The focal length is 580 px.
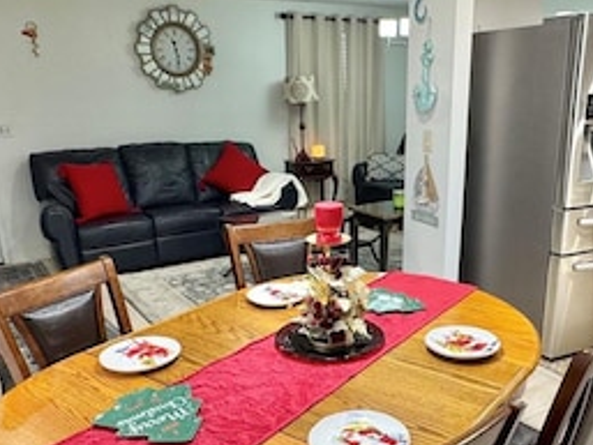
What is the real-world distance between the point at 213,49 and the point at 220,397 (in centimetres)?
504

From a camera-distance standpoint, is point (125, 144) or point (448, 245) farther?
point (125, 144)

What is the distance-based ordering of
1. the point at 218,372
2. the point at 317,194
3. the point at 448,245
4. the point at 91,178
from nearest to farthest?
the point at 218,372 → the point at 448,245 → the point at 91,178 → the point at 317,194

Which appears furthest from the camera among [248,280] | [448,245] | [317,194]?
[317,194]

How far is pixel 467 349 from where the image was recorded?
1.48 meters

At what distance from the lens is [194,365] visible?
151 centimetres

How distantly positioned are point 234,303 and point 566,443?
1134mm

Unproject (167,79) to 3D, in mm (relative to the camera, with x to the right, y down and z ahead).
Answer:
(-1144, -1265, 5688)

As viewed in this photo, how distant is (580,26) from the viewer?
8.70ft

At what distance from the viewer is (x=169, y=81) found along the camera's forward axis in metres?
5.70

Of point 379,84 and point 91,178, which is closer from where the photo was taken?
point 91,178

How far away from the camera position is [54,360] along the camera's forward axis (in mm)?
1752

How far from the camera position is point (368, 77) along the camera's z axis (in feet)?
22.3

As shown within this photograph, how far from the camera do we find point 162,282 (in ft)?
14.9

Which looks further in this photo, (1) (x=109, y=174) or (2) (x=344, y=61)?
(2) (x=344, y=61)

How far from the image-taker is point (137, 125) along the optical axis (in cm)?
564

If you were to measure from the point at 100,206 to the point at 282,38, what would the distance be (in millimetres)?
2666

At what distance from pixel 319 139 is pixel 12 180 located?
9.99 feet

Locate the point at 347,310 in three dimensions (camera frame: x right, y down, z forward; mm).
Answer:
(147, 247, 1544)

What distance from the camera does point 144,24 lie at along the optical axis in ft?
18.1

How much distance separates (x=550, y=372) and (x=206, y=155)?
3764mm

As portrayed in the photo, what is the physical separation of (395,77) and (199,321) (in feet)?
19.4

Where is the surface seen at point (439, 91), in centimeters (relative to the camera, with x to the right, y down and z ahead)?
(82, -71, 326)
